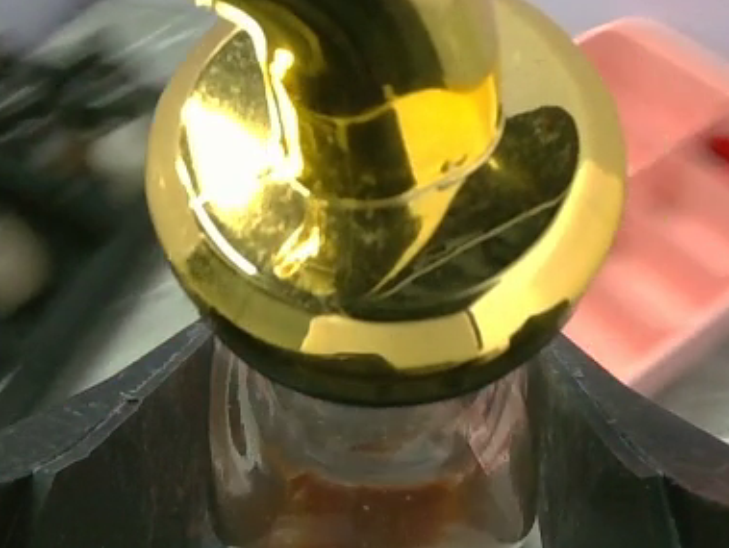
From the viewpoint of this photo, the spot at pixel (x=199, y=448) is 12 cm away.
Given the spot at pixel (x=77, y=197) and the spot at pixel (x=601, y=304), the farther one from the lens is the spot at pixel (x=77, y=197).
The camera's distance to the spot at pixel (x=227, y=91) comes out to 9 cm.
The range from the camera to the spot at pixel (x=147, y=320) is 58 cm.
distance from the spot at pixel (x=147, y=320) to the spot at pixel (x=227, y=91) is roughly 52 cm
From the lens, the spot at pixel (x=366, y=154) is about 7 cm away.
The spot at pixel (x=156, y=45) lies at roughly 80 cm from the camera.
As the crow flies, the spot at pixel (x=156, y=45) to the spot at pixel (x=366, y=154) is 79 cm.
